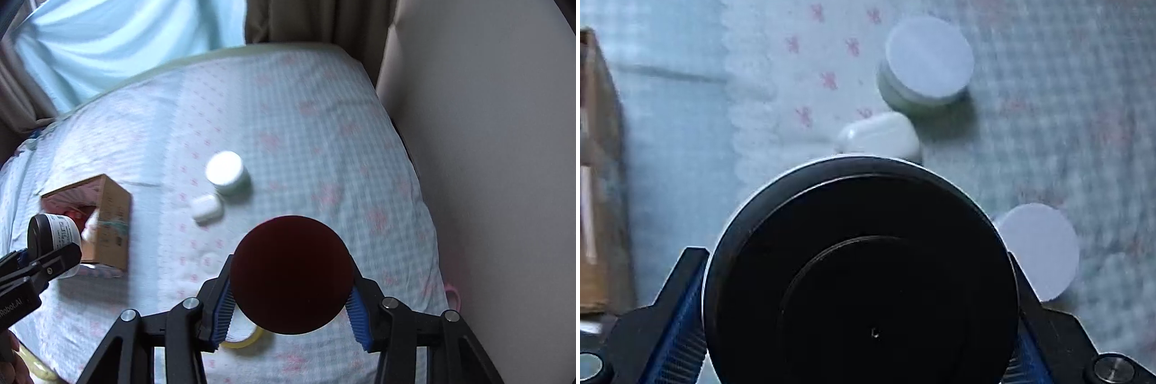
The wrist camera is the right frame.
Q1. Would you mind estimating how wide the white-lidded pale green jar at (926, 65) is?
[A] 29 millimeters
[B] 45 millimeters
[C] 70 millimeters
A1. C

Q2. Which one is more distant from the lens: the white earbud case at (877, 135) or the checked bedspread at (1076, 74)?
[A] the checked bedspread
[B] the white earbud case
A2. A

Q3. Which is farther away in this picture, the black-lidded jar at (861, 309) or the white-lidded pale green jar at (926, 65)?
[A] the black-lidded jar
[B] the white-lidded pale green jar
A3. B

